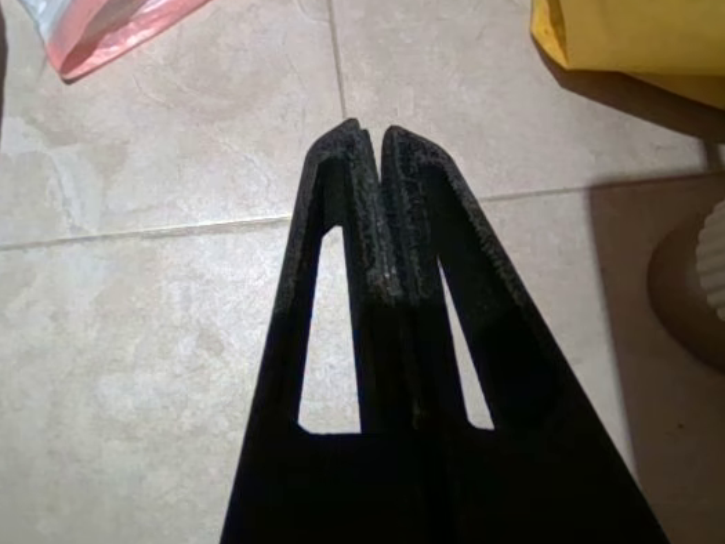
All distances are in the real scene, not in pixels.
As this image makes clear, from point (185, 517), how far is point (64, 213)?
240 millimetres

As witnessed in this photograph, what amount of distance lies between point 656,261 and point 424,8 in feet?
0.872

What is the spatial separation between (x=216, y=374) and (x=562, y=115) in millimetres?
334

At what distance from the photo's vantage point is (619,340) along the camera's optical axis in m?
0.682

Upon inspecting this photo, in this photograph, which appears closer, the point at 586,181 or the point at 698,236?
the point at 698,236

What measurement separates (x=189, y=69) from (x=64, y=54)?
97mm

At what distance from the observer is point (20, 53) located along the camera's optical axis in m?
0.676

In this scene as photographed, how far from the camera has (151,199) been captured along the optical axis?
26.31 inches

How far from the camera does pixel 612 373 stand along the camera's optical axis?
68.0 cm

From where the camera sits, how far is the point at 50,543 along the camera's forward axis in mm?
627

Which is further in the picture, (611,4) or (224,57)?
(224,57)

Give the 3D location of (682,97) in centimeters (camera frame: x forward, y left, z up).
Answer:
(71.3, -25.3, 14.1)

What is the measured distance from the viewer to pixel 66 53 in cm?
64.2

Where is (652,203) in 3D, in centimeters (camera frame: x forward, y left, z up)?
(69.8, -22.1, 5.5)

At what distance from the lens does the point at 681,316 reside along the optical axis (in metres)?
0.650

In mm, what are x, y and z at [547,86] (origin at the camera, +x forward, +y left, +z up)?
(703, -144, 149)

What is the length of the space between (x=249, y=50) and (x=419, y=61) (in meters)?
0.135

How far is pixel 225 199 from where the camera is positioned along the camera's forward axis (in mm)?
673

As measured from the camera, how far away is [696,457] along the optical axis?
67.5cm

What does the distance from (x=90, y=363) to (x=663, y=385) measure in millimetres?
422
